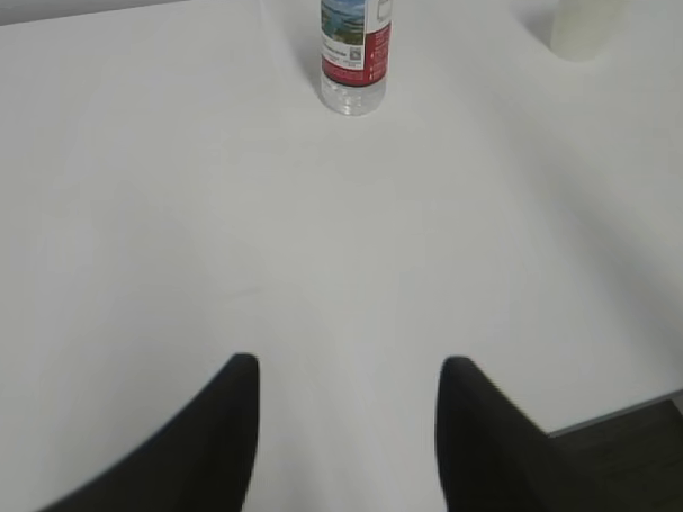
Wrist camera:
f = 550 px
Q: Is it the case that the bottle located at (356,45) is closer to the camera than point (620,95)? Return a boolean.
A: True
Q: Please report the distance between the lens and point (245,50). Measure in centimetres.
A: 57.5
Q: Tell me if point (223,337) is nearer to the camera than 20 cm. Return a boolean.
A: False
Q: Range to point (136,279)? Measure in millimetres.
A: 397
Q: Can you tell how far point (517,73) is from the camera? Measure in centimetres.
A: 55.3
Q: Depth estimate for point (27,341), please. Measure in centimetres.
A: 36.7
